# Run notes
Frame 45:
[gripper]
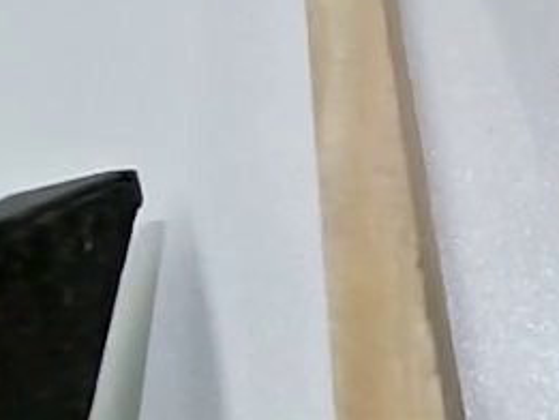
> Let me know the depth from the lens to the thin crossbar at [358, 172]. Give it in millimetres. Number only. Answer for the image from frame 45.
86
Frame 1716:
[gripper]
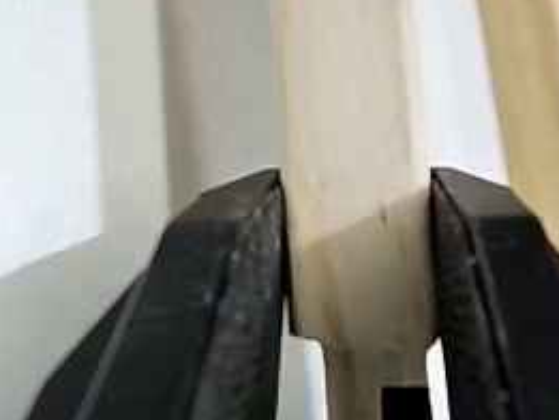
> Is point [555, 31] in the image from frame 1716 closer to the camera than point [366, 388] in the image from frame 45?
No
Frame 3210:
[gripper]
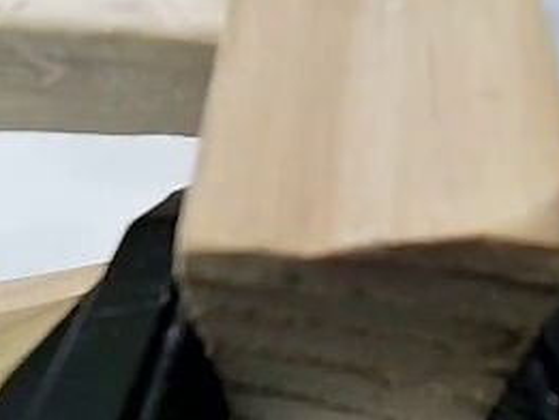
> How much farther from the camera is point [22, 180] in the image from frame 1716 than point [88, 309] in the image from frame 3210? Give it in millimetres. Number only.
32
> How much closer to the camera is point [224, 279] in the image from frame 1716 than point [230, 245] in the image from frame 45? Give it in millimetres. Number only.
47
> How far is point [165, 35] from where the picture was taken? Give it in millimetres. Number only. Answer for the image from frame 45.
142
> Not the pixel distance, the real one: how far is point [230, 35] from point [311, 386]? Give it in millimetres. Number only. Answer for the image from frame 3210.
34
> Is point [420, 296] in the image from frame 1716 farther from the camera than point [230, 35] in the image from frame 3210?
Yes
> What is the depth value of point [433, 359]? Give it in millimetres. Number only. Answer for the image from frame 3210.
59
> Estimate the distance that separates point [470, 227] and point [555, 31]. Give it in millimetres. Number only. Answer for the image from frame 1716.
139
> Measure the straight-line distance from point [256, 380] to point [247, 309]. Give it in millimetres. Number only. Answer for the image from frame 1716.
9
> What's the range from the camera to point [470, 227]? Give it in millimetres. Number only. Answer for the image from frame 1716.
71
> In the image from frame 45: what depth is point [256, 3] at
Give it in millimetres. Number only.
139
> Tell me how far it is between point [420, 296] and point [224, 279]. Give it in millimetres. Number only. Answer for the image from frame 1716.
28
